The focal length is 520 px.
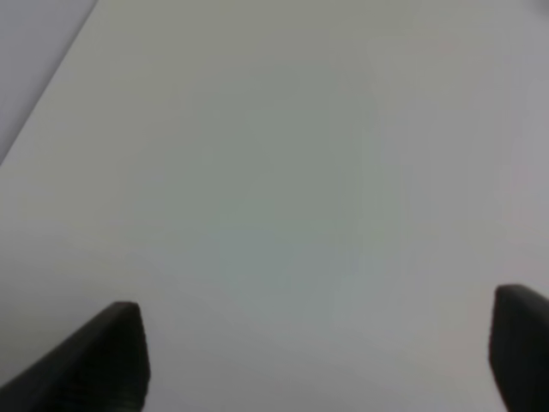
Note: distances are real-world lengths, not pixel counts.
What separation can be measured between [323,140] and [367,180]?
56 millimetres

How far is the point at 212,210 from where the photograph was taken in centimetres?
39.7

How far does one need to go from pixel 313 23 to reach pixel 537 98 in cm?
23.5

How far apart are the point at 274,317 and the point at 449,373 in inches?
4.47

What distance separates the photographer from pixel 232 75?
50.1 centimetres

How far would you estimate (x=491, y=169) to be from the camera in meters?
0.435

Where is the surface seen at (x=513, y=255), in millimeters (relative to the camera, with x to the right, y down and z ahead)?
(174, 38, 382)

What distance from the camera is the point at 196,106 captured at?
0.471 meters

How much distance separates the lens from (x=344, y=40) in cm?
54.5

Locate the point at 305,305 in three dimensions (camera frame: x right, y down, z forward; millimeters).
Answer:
(22, 69, 350)

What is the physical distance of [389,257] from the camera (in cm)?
37.7

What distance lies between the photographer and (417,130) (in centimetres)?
46.3

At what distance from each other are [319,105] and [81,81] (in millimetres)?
220

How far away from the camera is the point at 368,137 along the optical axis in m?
0.455

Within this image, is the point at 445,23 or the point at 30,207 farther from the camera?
the point at 445,23

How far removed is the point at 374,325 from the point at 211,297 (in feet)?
0.359

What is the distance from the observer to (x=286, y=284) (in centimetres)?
35.9

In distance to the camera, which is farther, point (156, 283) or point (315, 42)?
point (315, 42)

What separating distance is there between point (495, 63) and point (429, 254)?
0.255m

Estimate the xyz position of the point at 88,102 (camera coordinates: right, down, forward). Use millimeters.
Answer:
(-164, -89, 468)

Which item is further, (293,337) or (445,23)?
(445,23)
